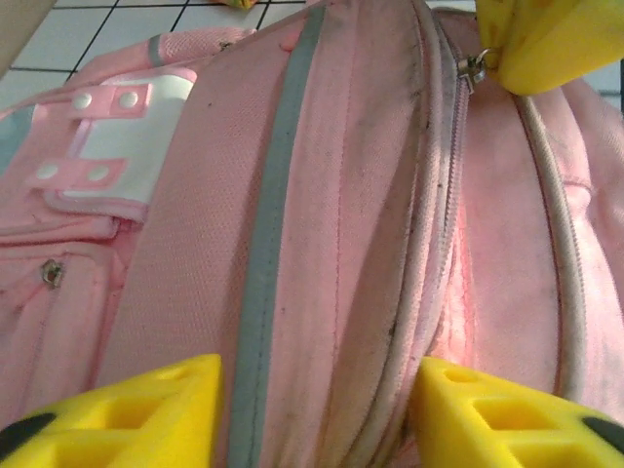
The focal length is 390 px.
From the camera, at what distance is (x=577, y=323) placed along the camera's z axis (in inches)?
4.03

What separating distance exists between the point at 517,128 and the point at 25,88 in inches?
19.57

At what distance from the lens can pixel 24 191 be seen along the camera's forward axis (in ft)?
0.739

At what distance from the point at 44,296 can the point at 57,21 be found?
17.01 inches

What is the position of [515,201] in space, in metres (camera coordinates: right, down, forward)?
(0.065, -0.011, 0.122)

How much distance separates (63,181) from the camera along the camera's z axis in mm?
220

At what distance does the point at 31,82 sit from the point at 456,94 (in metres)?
0.480

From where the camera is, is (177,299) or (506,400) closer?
(506,400)

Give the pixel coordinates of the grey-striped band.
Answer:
(278, 195)

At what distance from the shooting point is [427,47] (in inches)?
5.32

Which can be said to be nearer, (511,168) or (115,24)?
(511,168)

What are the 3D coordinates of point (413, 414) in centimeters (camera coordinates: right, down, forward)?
(2.5, 4.3, 9.1)

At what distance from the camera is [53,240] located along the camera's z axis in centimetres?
20.5

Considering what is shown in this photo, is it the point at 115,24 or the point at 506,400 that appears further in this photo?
the point at 115,24

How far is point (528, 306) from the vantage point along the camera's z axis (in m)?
0.107

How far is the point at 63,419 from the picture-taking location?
63 millimetres

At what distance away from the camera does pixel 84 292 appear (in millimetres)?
187

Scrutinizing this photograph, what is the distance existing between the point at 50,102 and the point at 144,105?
0.077 m
